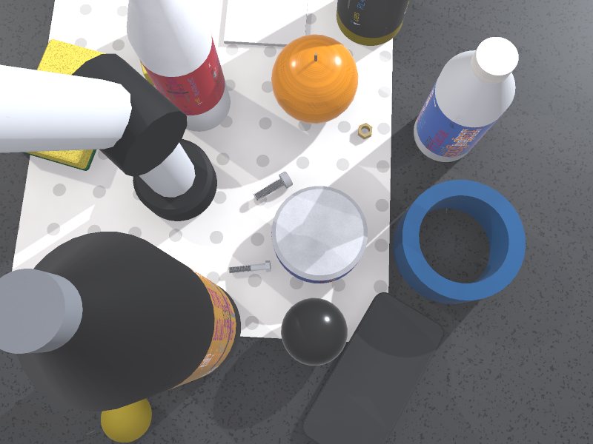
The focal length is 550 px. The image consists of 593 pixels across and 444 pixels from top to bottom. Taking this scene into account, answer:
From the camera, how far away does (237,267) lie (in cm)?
50.5

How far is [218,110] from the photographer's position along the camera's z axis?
51.5 cm

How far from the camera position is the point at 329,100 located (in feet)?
1.580

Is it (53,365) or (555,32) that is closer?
(53,365)

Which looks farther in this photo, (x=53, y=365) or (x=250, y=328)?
(x=250, y=328)

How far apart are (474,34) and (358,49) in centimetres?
12.0

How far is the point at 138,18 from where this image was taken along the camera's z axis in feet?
1.235

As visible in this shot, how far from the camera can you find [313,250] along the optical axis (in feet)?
1.571

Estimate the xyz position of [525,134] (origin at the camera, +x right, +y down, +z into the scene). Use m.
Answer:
(0.222, -0.085, 0.537)

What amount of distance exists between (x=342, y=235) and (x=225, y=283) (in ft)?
0.387

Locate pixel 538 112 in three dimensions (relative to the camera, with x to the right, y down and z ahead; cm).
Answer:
(23.7, -10.7, 54.2)

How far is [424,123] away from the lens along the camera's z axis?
19.48 inches

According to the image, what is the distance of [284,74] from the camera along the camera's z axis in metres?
0.482

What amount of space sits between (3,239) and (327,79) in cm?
33.6

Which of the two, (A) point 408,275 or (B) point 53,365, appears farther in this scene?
(A) point 408,275

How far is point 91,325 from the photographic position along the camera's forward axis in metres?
0.220

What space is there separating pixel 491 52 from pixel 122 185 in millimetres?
345
